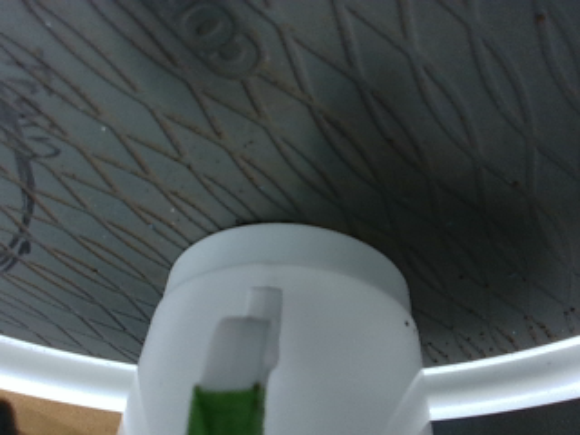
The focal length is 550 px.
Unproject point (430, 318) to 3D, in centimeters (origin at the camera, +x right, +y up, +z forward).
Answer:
(3.6, -2.8, 15.2)

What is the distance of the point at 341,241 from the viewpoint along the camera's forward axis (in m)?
0.126

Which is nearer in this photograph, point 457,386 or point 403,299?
point 403,299

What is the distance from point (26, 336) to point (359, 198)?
4.69 inches

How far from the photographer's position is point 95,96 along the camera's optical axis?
10.0 centimetres

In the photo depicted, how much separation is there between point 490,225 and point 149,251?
3.16 inches

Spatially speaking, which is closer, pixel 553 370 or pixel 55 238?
pixel 55 238

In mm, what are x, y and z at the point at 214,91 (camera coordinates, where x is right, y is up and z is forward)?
(-15, 22, 98)

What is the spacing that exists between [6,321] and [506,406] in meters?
0.151

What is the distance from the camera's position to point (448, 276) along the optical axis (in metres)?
0.137

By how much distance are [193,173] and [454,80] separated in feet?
0.178

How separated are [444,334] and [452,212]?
5.3cm

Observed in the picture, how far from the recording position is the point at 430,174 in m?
0.111

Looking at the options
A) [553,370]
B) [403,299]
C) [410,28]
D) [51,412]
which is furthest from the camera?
[51,412]

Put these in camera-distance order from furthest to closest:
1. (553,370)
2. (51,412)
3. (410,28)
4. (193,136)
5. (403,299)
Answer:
(51,412)
(553,370)
(403,299)
(193,136)
(410,28)

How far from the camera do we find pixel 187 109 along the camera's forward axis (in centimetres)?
10.2

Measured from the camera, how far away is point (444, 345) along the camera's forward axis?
0.535 feet

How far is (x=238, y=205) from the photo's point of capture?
122mm

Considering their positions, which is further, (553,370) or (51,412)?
(51,412)

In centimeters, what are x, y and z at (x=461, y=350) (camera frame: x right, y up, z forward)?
(4.8, -4.0, 16.5)

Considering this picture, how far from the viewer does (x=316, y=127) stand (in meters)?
0.103

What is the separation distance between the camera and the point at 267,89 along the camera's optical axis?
97 mm

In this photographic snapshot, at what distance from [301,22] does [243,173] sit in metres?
0.037
